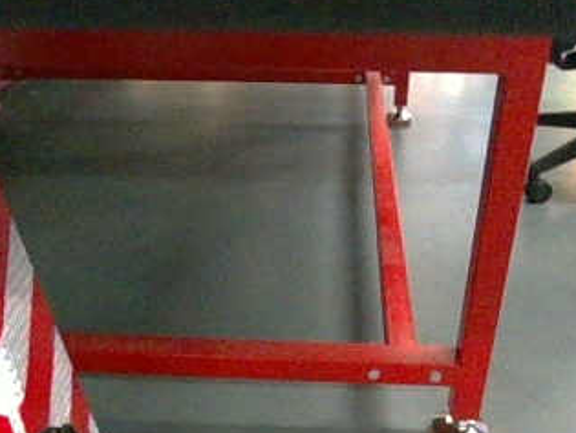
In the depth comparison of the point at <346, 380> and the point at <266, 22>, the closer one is the point at <266, 22>.
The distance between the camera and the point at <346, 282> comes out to 136.5 cm.
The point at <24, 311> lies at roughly 67.1 cm from the camera.
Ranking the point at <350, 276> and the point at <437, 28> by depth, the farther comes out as the point at <350, 276>.
